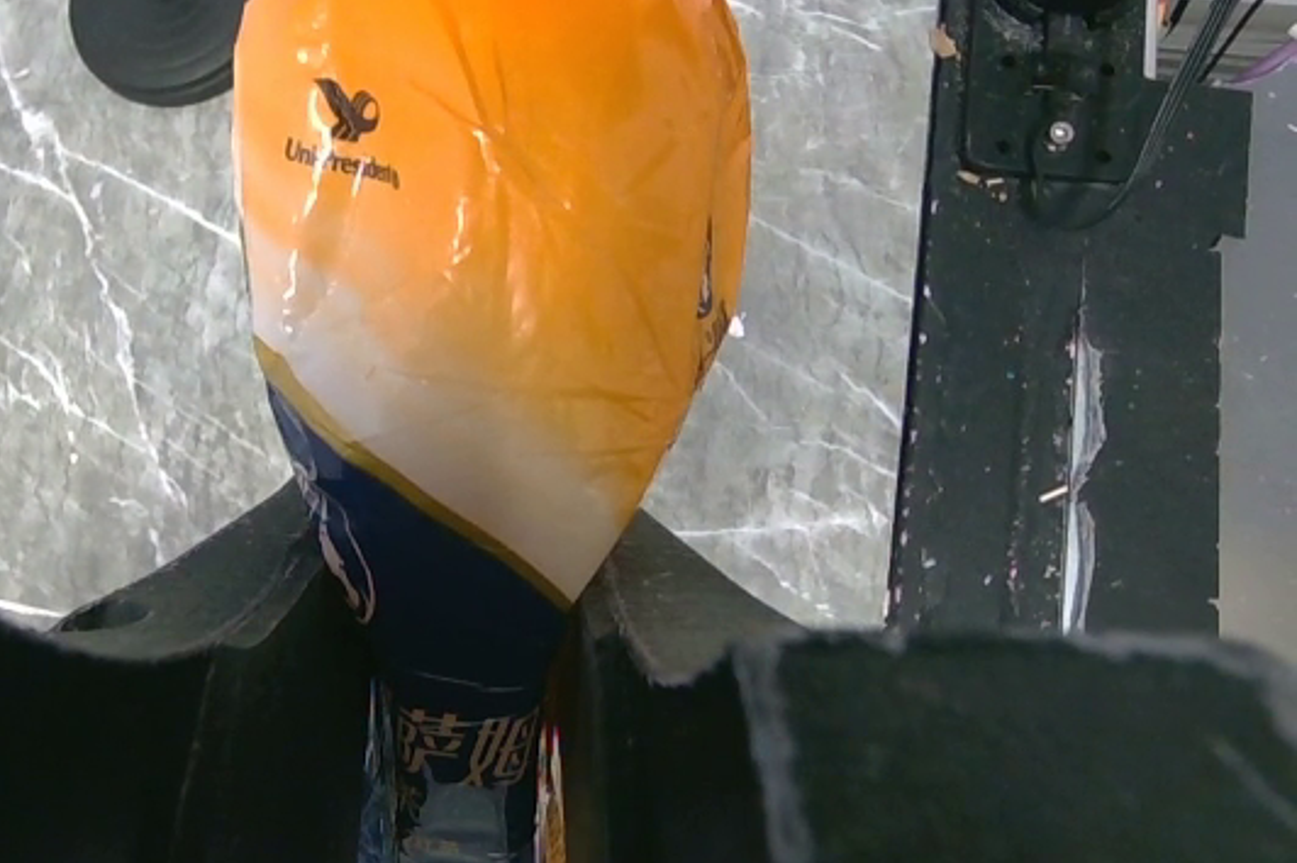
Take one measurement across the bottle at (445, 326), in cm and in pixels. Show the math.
True span ≈ 4.4 cm
Endpoints: (254, 326), (727, 326)
Apparent span = 727 − 254 = 473 px
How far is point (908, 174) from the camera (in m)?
0.41
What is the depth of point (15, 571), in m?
0.43
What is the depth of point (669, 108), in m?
0.08
